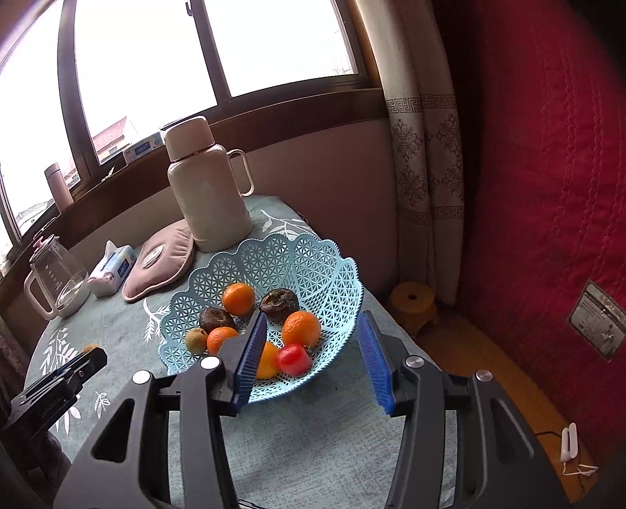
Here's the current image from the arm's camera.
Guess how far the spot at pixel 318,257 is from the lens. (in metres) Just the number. 0.278
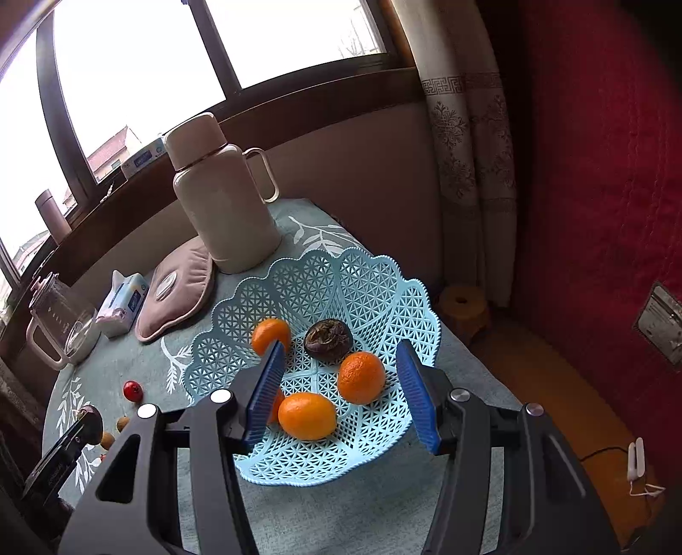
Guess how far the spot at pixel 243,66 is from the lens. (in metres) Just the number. 0.509
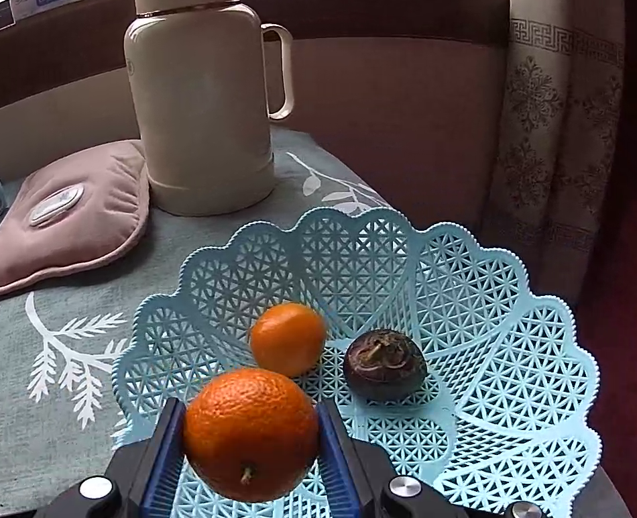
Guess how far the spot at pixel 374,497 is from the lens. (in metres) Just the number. 0.074
